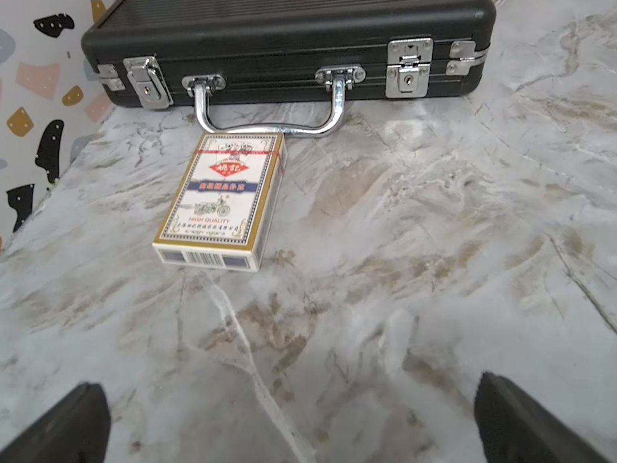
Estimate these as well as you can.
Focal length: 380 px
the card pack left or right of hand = left
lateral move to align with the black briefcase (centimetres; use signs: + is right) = -0.5
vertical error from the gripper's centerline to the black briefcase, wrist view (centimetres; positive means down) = -7.0
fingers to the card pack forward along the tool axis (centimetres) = 13.2
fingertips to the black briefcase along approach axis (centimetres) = 24.3
